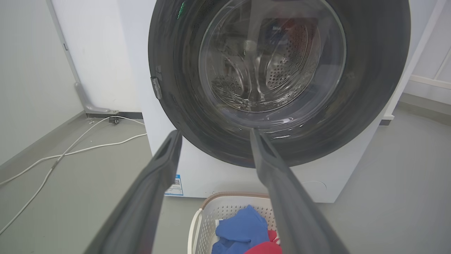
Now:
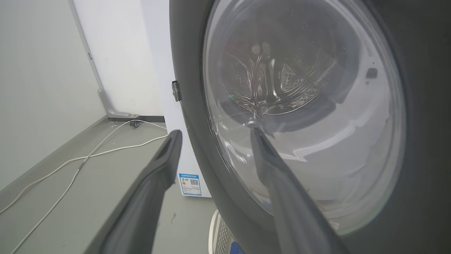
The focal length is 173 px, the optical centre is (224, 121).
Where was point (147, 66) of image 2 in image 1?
[127, 59]
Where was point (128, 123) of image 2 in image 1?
[107, 120]
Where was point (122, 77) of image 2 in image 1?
[101, 71]
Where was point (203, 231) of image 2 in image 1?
[184, 232]
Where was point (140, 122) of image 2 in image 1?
[121, 119]
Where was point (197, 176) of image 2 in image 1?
[179, 176]
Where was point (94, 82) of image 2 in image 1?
[70, 75]
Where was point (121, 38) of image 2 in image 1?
[99, 28]
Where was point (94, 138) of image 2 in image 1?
[70, 135]
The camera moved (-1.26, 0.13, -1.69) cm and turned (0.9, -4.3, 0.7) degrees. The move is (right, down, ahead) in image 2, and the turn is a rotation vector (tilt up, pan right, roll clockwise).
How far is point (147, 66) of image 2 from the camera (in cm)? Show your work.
Same point in image 1: (127, 59)
Lens distortion: small
With the camera's turn undone = (127, 59) rotated by (-0.9, 4.3, -0.7) degrees = (143, 65)
Parallax in x = 143 - 147 = -4 px, too small to triangulate
Estimated depth ~ 99.8 cm
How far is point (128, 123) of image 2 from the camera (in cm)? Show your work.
Same point in image 1: (107, 120)
Lens distortion: small
With the camera's turn undone = (107, 120) rotated by (-0.9, 4.3, -0.7) degrees = (125, 124)
Parallax in x = 125 - 128 = -3 px, too small to triangulate
Estimated depth ~ 120.2 cm
